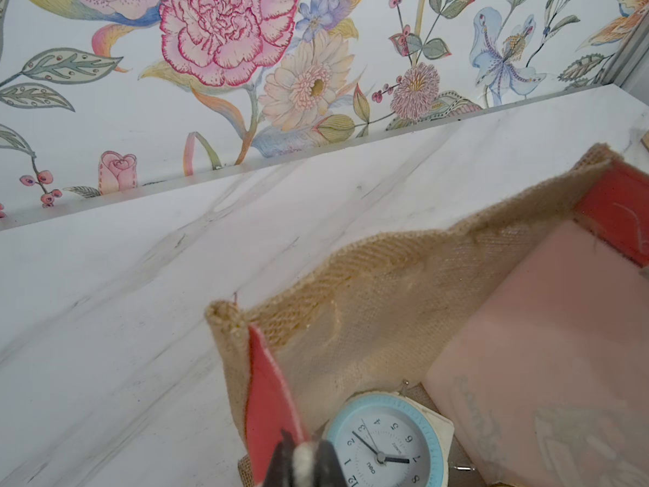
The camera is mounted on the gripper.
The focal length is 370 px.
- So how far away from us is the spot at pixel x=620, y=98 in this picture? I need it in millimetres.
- 703 millimetres
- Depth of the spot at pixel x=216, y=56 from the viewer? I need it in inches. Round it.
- 16 inches
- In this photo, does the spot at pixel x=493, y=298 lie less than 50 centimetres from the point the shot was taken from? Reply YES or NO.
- YES
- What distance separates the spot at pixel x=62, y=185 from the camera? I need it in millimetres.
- 423 millimetres
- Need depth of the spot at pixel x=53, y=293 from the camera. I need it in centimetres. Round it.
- 35 centimetres
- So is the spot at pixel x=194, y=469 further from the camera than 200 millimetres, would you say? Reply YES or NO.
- YES
